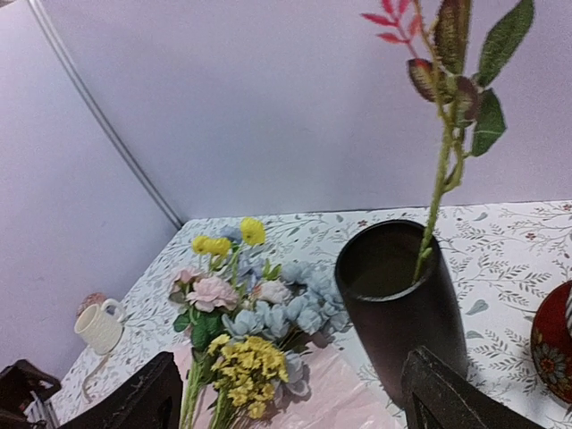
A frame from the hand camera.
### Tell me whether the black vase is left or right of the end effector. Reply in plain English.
Right, judging by the image.

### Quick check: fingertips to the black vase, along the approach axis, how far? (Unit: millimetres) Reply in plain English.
I'd say 61 millimeters.

